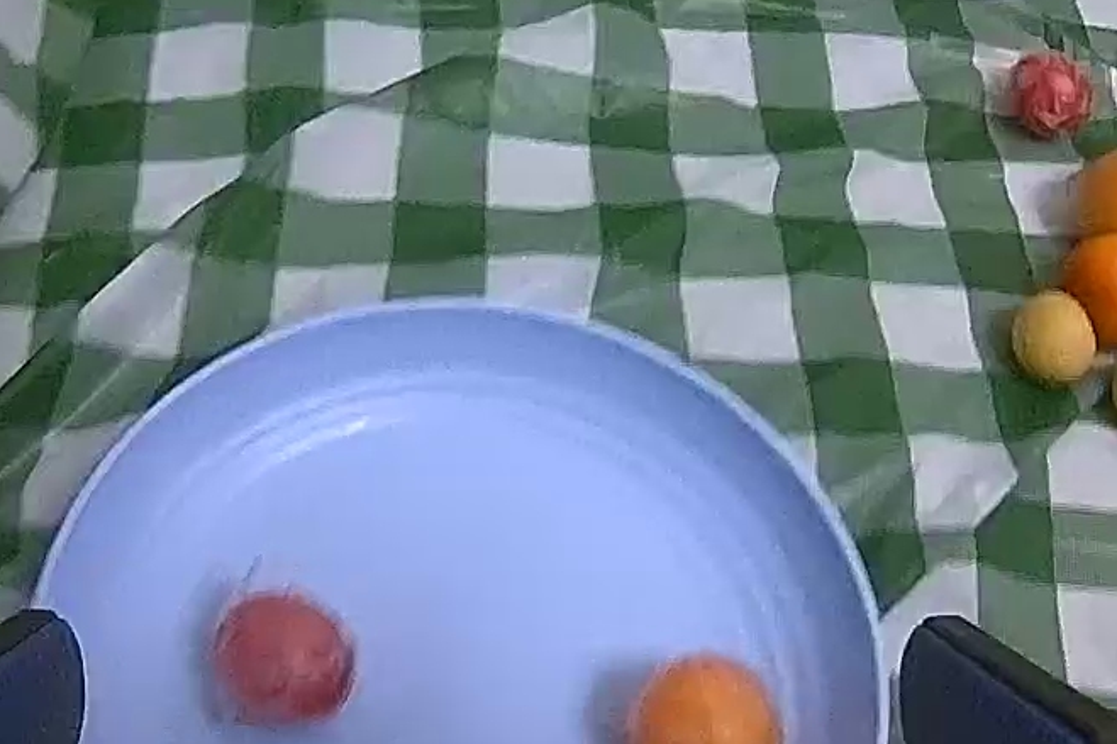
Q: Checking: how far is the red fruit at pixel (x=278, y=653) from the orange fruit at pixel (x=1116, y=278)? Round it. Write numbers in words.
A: Twenty-seven centimetres
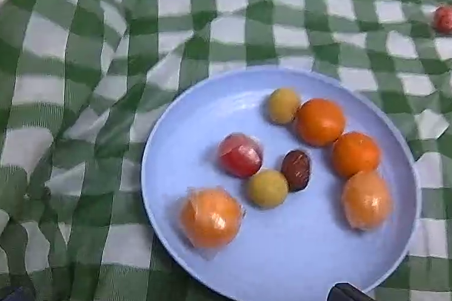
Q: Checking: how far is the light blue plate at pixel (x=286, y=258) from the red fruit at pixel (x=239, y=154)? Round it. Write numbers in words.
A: Eight centimetres
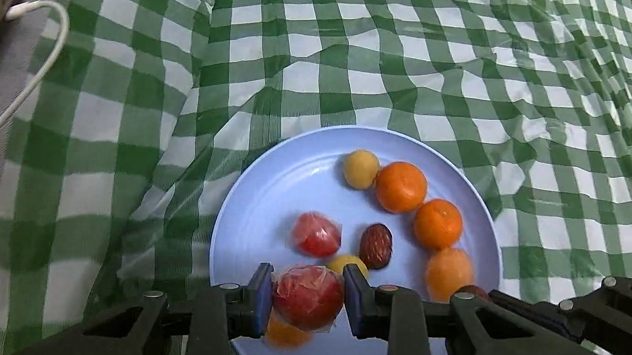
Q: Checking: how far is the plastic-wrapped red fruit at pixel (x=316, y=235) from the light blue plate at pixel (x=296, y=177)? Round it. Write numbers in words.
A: Five centimetres
